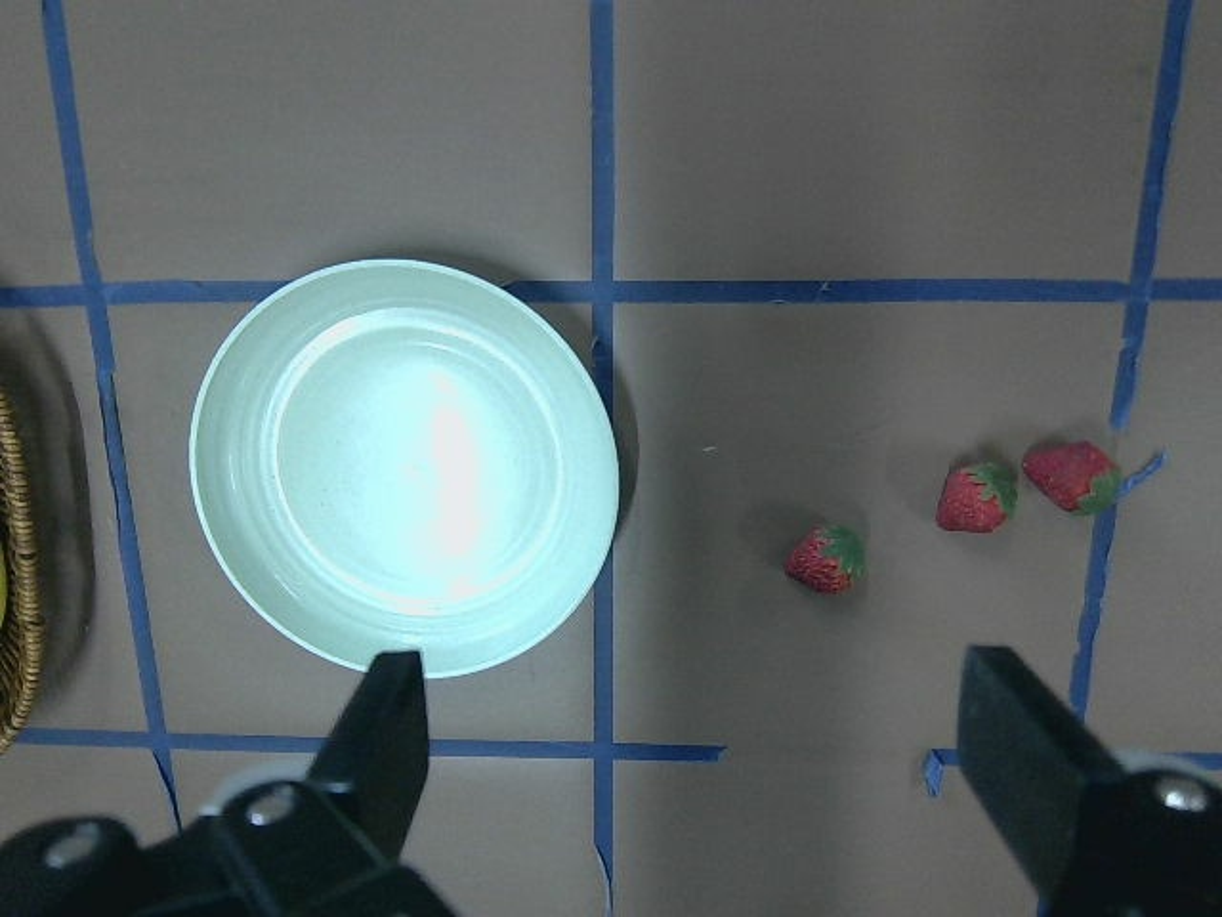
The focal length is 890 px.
From this view, does the strawberry near (829, 558) appear narrower than 6 cm?
Answer: yep
Which side of the plate near (405, 472) is the strawberry near (829, 558) on in the image, left or right?
Answer: right
